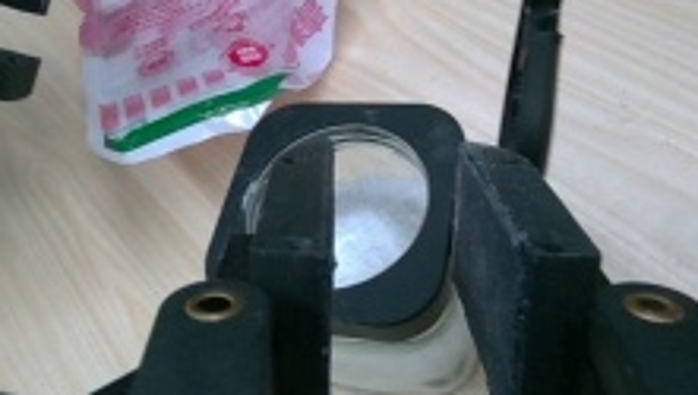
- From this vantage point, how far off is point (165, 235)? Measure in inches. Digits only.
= 12.7
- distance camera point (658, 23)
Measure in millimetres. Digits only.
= 307
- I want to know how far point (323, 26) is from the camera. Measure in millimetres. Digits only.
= 337
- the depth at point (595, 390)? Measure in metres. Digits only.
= 0.074
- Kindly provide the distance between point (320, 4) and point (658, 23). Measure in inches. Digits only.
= 6.2
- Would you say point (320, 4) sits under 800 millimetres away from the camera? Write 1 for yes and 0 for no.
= 1
